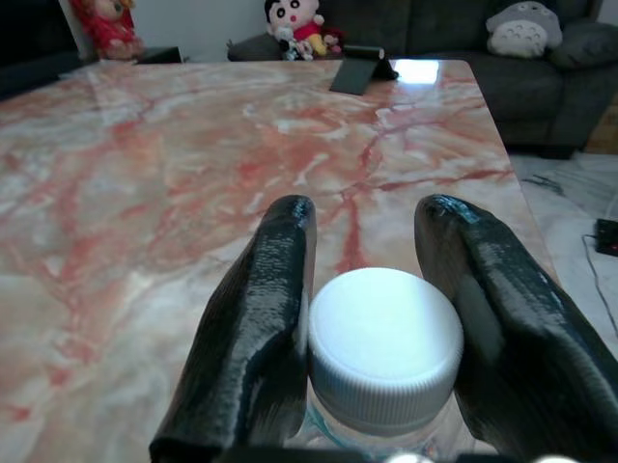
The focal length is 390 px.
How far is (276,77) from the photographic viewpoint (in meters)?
0.740

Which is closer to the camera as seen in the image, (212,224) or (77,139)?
(212,224)

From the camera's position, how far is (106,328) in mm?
252

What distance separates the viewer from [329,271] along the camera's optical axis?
283mm

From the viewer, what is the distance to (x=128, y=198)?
15.41 inches

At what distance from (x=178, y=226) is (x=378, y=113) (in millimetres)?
332

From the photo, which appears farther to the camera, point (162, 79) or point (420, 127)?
point (162, 79)

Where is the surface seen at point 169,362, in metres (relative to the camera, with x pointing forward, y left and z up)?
(0.227, 0.082, -0.080)

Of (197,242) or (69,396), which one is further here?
(197,242)

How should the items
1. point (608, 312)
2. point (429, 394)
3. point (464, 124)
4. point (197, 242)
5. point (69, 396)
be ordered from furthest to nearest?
1. point (608, 312)
2. point (464, 124)
3. point (197, 242)
4. point (69, 396)
5. point (429, 394)

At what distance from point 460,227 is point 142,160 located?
0.460m

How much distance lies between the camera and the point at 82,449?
19.1 cm

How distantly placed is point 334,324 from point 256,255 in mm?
18

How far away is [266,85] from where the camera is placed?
0.701 meters

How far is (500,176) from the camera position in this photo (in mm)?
380

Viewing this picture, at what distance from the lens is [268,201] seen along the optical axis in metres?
0.369

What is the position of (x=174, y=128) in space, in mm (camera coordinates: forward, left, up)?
(550, 190, 136)

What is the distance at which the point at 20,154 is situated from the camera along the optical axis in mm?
514

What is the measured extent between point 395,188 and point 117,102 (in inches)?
21.99

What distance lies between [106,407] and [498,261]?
0.719 ft

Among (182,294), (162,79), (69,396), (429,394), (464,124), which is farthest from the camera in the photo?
(162,79)

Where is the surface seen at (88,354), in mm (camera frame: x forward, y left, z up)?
(236, 134, -79)
